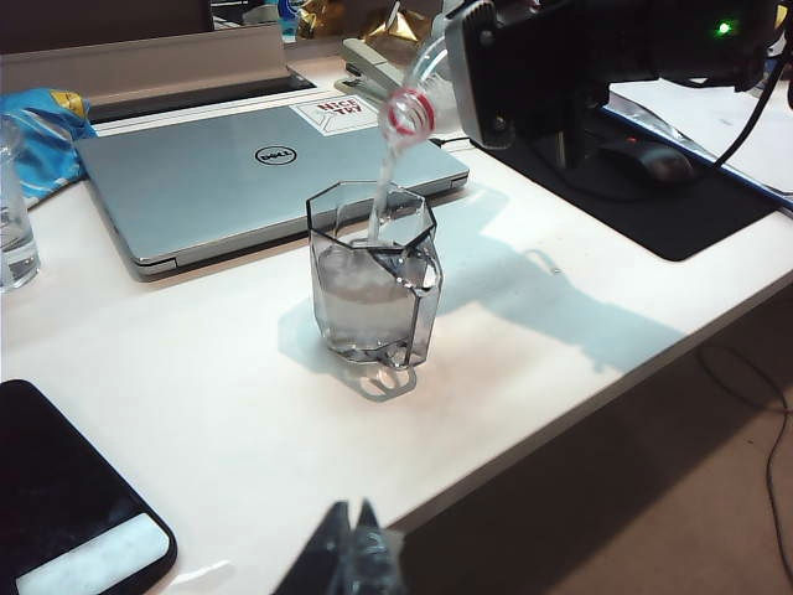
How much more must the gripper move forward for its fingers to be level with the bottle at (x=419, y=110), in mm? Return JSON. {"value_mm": 274}
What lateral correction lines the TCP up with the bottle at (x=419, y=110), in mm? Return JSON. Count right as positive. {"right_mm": 14}
